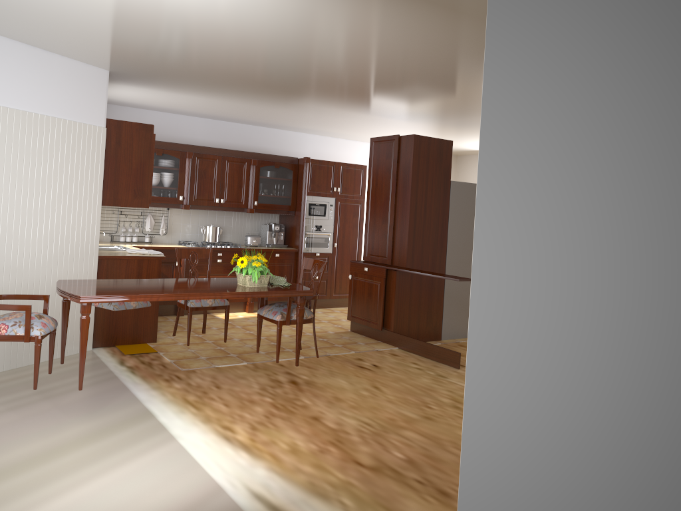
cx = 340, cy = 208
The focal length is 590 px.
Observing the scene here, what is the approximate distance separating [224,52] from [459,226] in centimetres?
339

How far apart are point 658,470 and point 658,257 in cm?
77

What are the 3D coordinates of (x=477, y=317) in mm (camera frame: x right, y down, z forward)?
(360, 287, 1547)

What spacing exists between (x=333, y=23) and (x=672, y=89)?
199 centimetres

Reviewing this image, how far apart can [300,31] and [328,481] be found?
259 cm

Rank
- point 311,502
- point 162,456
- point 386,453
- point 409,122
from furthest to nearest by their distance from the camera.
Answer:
point 409,122 → point 386,453 → point 162,456 → point 311,502

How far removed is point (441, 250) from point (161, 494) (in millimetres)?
4262

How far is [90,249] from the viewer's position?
5068 millimetres

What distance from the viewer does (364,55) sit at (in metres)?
4.16

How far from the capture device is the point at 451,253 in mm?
6472

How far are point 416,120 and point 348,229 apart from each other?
6.98 feet

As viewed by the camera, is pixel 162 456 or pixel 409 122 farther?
pixel 409 122

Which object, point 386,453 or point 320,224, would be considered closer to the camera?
point 386,453

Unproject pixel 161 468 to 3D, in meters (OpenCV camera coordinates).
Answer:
(-0.89, 1.30, 2.94)

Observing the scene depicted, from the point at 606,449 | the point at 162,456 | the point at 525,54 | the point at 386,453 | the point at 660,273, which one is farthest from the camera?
the point at 386,453

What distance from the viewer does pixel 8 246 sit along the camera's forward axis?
4357 mm

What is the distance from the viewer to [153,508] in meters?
2.55

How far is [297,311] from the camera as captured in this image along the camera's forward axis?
13.9 feet

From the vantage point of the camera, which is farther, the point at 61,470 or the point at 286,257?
the point at 286,257

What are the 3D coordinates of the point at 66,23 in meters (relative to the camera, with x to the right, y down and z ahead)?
(-1.79, -1.20, 3.83)

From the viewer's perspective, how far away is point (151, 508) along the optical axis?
255 centimetres

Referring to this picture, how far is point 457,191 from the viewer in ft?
21.3

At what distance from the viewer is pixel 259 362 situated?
5.06 meters
